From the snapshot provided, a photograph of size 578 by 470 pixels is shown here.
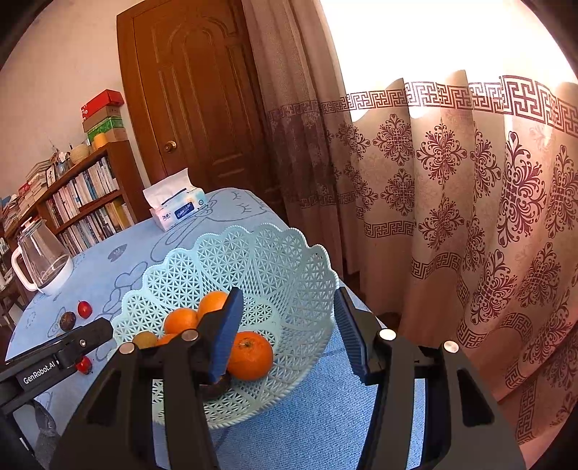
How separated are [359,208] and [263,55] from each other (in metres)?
0.769

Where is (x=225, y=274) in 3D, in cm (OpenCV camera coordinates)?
(-7.2, 4.5, 25.3)

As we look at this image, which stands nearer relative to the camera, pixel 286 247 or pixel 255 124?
pixel 286 247

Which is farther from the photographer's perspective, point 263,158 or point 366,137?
point 263,158

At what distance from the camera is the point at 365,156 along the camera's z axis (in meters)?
0.568

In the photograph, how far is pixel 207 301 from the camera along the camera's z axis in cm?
18.6

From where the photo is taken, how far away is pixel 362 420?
100mm

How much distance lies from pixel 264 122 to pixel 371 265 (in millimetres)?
960

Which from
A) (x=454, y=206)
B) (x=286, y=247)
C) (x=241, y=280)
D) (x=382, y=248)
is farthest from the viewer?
(x=382, y=248)

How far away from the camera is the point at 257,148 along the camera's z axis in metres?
1.213

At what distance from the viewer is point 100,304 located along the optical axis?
26.3 centimetres

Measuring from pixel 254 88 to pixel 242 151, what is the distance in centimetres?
38.9

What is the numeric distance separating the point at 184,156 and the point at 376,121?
1059 millimetres

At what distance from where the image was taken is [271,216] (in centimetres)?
40.7

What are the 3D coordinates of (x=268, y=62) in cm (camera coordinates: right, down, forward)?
(-7.5, -72.4, 71.4)

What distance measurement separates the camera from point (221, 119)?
3.594 ft

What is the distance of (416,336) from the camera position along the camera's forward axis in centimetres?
60.3
